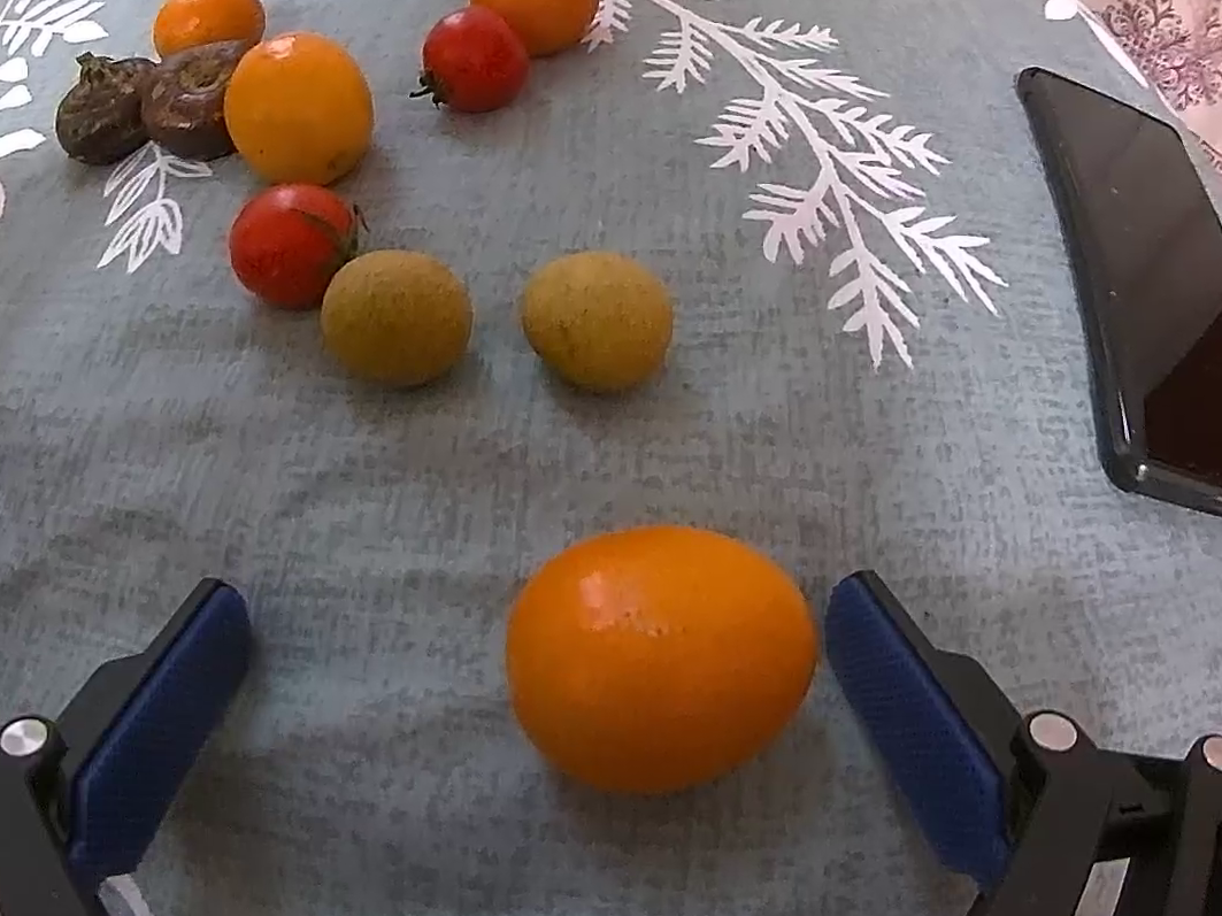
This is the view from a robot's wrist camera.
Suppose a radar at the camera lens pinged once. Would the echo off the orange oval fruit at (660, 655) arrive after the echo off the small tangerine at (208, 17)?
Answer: no
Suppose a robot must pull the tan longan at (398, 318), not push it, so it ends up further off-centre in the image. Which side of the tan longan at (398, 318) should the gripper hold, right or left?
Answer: left
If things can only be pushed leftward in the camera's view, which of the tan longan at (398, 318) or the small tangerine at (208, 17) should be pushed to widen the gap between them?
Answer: the small tangerine
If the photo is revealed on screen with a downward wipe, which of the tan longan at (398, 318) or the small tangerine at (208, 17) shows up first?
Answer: the small tangerine
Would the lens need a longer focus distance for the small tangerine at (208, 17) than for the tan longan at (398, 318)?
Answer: yes
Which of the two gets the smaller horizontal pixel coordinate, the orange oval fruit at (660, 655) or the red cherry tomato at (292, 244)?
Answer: the red cherry tomato
